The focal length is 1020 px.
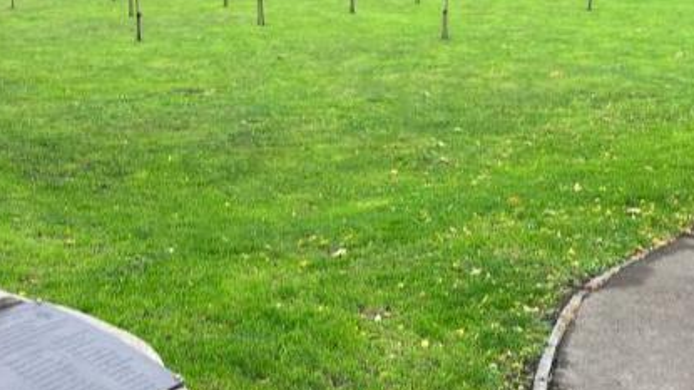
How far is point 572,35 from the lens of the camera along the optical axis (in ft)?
74.2

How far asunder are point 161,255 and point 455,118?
6527 millimetres

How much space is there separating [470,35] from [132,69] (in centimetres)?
821

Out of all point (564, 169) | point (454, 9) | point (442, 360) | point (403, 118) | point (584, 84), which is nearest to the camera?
point (442, 360)

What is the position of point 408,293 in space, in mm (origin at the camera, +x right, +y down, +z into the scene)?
(432, 690, 7161)

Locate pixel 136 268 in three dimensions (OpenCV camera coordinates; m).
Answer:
(-1.60, 0.56, 7.68)

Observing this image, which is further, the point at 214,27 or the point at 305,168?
the point at 214,27

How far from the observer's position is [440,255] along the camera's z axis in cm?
792

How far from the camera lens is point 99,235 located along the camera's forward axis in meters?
8.57

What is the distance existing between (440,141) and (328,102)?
294 cm

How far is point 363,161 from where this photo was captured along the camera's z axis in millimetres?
11334

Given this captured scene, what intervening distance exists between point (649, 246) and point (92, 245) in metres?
4.52

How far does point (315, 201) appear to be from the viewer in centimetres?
972

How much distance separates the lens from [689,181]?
9.91 m

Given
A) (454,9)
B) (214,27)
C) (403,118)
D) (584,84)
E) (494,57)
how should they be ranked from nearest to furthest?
1. (403,118)
2. (584,84)
3. (494,57)
4. (214,27)
5. (454,9)

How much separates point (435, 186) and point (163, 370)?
6.04 meters

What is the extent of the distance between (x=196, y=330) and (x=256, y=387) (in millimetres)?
913

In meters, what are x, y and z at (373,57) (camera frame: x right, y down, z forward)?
(0.51, -2.64, 19.47)

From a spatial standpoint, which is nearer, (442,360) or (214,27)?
(442,360)

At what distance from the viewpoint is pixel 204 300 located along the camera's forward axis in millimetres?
6979

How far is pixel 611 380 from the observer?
19.1ft

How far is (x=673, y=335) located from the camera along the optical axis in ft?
21.2
